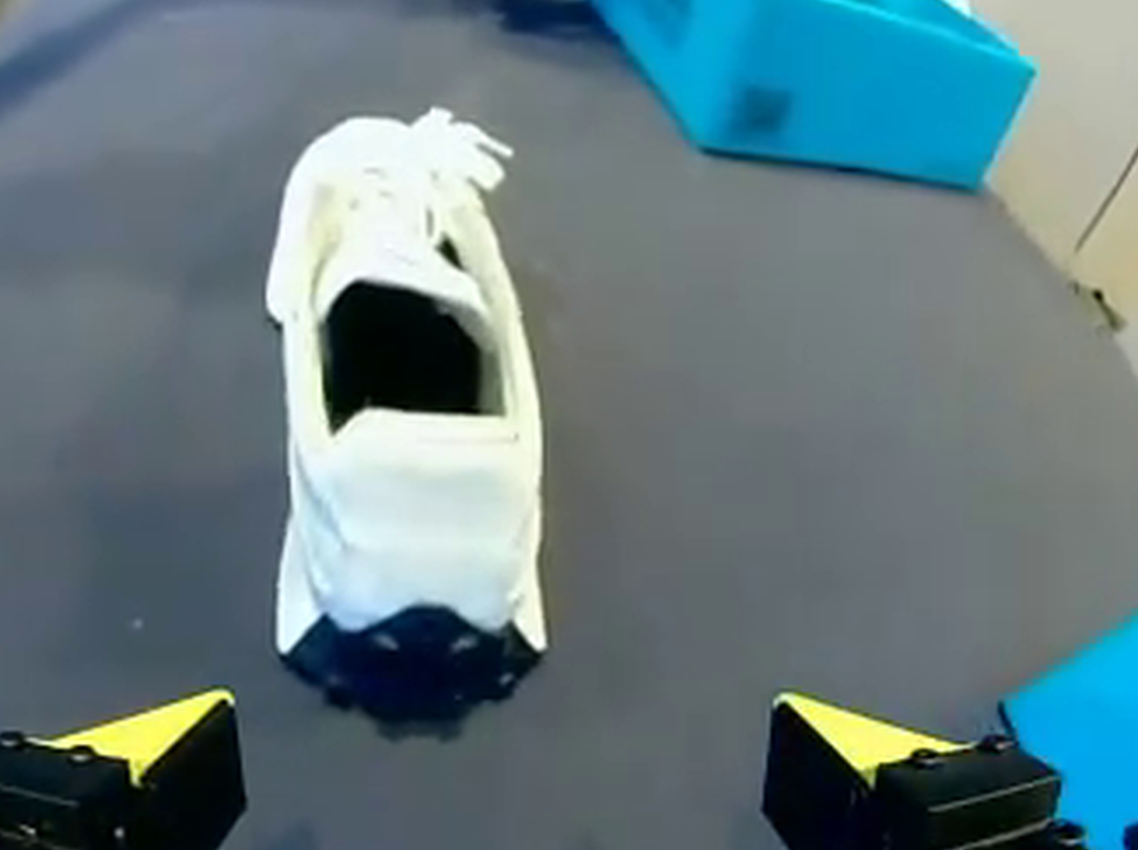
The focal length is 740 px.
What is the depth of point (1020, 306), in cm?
45.0
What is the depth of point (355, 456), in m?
0.164
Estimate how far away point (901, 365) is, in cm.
38.0
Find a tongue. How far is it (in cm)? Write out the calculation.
Location: (383, 257)
Edge pixels: (324, 270), (478, 284)
Size in pixels = √((478 − 324)² + (284 − 270)²) = 155 px
Actual size ≈ 4.7 cm
Distance = focal length × actual size ÷ size in pixels = 740 × 4.7 ÷ 155 = 22.4 cm
